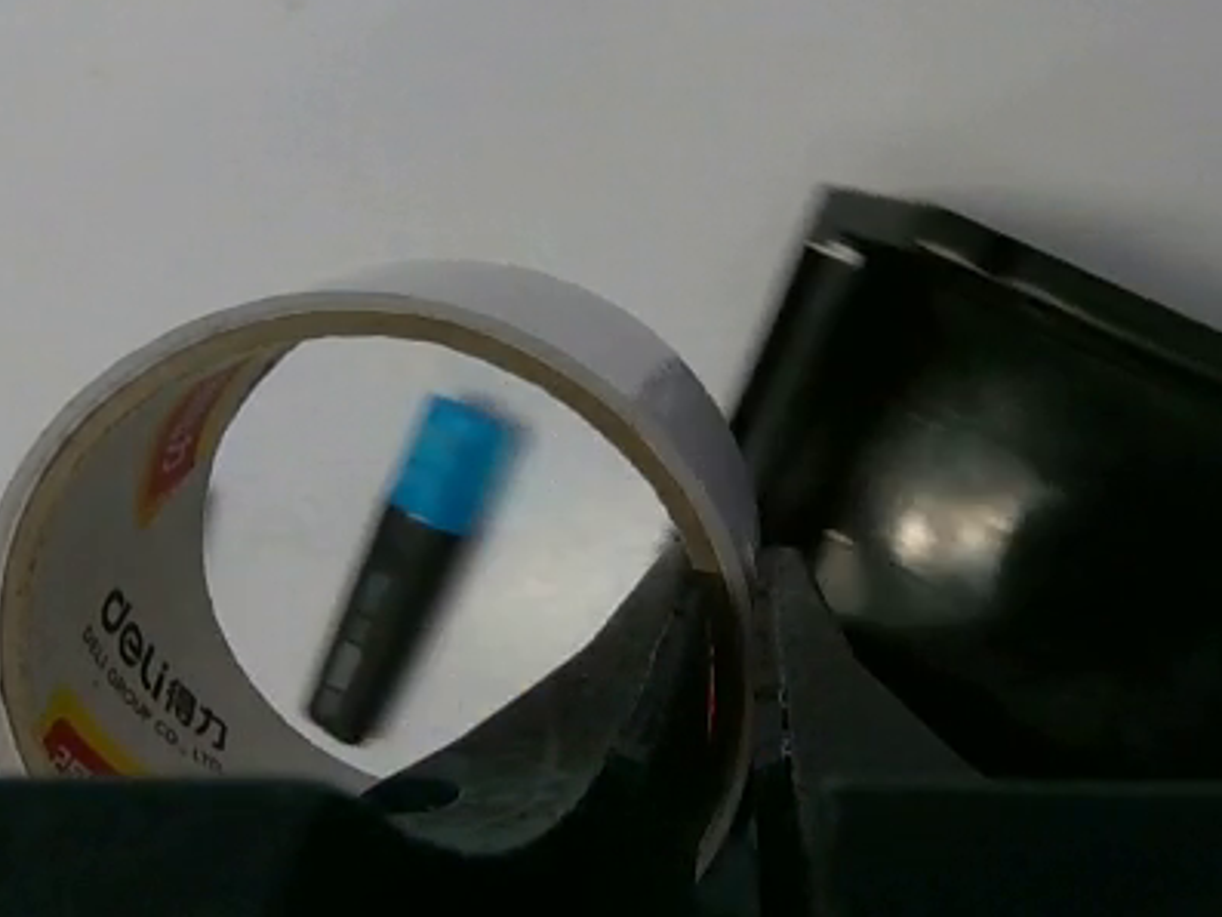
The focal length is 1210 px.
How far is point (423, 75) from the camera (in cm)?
36.5
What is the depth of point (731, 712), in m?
0.128
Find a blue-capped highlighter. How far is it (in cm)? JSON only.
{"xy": [441, 490], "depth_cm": 33.9}
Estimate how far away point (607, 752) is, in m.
0.084
